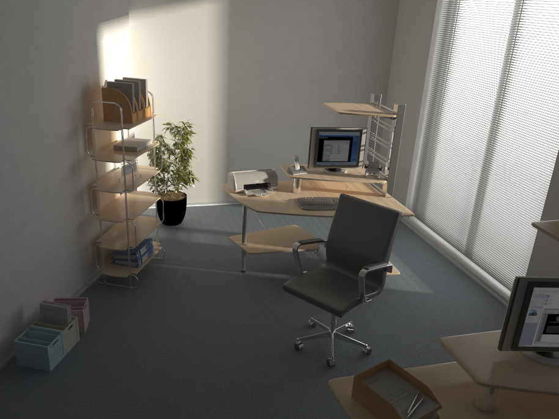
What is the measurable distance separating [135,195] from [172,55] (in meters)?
1.74

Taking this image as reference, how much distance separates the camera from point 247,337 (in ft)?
13.2

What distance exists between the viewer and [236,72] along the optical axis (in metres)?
5.99

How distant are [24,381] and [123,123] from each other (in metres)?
2.00

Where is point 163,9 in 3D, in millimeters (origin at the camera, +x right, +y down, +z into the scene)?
(-1186, -2045, 5553)

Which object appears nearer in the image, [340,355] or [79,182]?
[340,355]

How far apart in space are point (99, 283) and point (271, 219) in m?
2.19

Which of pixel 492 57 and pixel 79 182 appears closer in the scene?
pixel 79 182

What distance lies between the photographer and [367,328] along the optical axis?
4236mm

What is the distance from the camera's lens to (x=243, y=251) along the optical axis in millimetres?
4870

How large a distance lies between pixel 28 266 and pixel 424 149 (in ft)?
13.6

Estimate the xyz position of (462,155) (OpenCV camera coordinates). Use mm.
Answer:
(1781, -531, 5338)

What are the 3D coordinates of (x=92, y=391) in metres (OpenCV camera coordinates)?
(-1.18, 1.15, 3.39)

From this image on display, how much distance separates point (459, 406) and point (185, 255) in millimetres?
3299

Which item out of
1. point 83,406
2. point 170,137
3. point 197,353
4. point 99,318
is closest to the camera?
point 83,406

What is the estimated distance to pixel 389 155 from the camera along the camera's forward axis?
478 cm

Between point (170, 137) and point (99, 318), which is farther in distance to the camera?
point (170, 137)

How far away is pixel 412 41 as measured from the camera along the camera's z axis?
19.6 ft

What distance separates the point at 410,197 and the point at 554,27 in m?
2.52

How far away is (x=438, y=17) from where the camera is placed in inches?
218

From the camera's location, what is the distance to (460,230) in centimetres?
539

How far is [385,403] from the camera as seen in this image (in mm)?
2249

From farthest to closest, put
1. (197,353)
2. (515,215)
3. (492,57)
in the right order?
(492,57) > (515,215) > (197,353)
